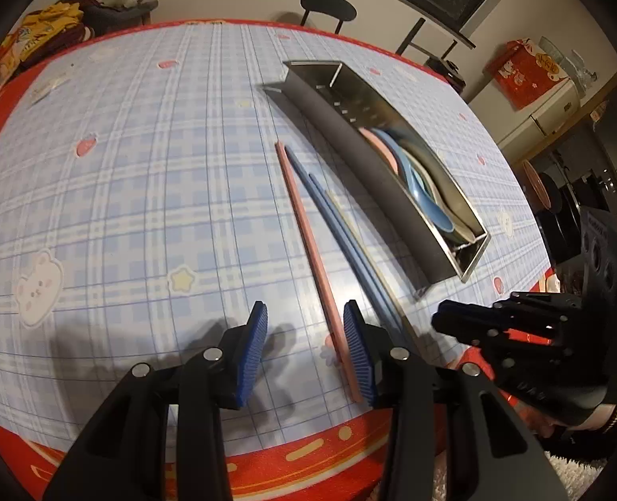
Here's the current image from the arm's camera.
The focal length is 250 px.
Operator: Estimate the distance between the camera and the pink chopstick at pixel (306, 232). Reply in plain English.
Robot: 18.6 centimetres or so.
Operator: Taking depth into account, what's the distance between the surface at (147, 377) and the surface at (339, 53)? Reply in plain English.
Robot: The distance is about 51.9 centimetres.
Operator: How far back is the surface at (339, 53) relative to the surface at (115, 158), as seen by the camera? Reply in plain English.
Robot: Around 19.7 centimetres deeper.
Operator: how far the pink chopstick at pixel (306, 232) from the steel caddy at pixel (370, 164)
Reply in plain English.
Robot: Straight line: 8.7 centimetres.
Operator: Camera distance of the surface at (431, 112)? Reply in plain English.
Robot: Approximately 37.1 centimetres.
Operator: If you stretched a string from the checked tablecloth at pixel (147, 192) straight to the surface at (512, 263), how long would it be? Reply in plain English.
Robot: roughly 48.2 centimetres
Operator: Give me the range from the camera to the checked tablecloth at pixel (147, 192). Reply in plain English.
Robot: Close to 15.7 centimetres.
